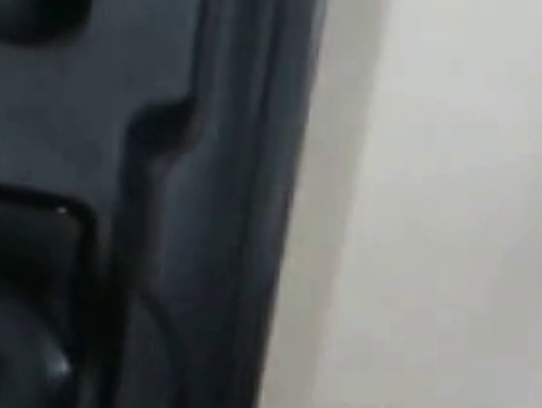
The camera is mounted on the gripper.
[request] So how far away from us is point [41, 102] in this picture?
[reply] It's about 11.2 centimeters away.
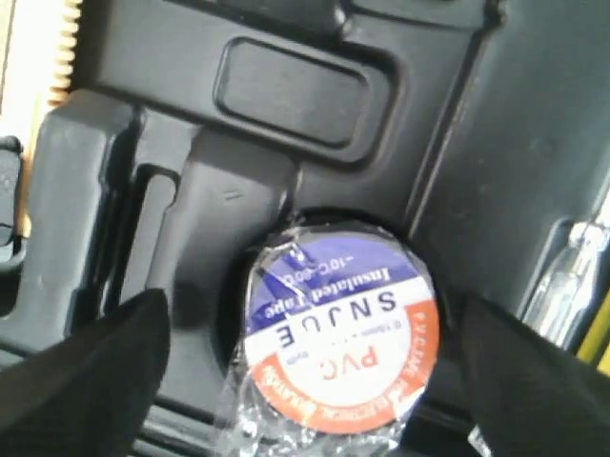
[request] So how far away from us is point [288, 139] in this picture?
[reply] It's about 13.8 centimeters away.
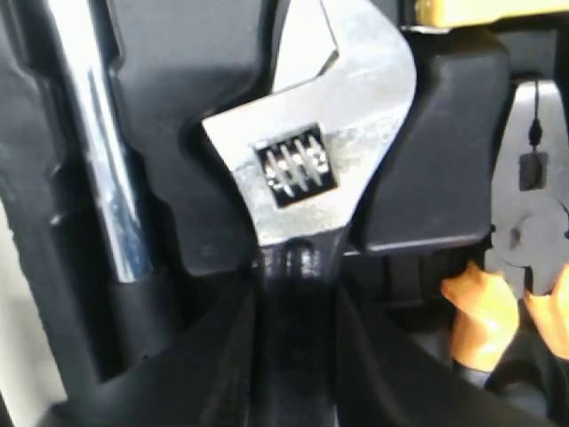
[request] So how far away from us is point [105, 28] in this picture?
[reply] It's about 10.4 centimeters away.
